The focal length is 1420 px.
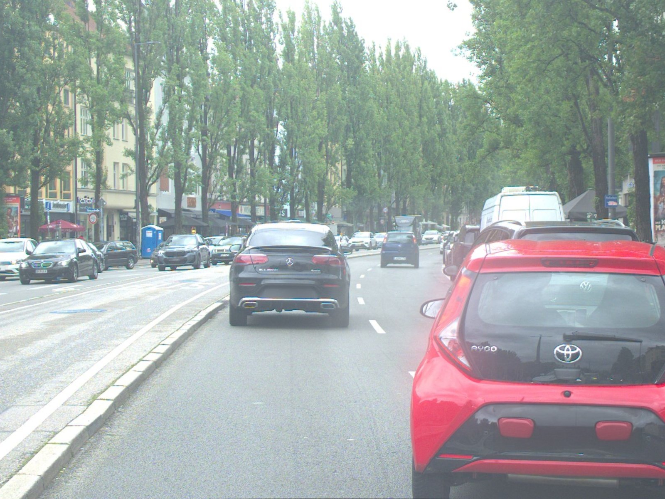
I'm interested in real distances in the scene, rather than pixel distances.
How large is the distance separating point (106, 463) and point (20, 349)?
786cm

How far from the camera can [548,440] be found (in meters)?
6.85

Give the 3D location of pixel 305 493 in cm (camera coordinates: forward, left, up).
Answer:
(831, 16, -141)

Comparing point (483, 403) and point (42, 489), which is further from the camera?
point (42, 489)

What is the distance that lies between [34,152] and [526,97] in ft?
104

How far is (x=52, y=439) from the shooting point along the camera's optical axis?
952 cm

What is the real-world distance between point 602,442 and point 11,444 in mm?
4161

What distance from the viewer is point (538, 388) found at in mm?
7079

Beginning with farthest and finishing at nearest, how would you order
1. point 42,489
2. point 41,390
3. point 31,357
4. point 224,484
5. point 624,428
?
point 31,357 → point 41,390 → point 224,484 → point 42,489 → point 624,428

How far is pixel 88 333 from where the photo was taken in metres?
19.1

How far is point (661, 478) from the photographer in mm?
6844

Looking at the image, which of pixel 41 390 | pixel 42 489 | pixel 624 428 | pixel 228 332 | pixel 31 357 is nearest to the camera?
pixel 624 428

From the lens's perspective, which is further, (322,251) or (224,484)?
(322,251)

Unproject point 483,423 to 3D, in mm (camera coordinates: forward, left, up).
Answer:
(7025, -747, -852)

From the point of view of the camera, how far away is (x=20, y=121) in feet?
243

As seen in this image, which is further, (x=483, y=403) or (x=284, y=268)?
(x=284, y=268)

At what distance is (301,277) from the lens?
826 inches

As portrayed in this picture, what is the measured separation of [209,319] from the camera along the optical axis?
72.7ft

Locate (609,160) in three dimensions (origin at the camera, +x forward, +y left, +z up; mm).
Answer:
(51891, -10080, 3218)

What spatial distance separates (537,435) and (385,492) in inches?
62.2

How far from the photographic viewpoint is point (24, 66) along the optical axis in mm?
73415

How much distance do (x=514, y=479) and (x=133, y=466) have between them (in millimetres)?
3048

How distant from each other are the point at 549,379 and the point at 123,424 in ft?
16.2
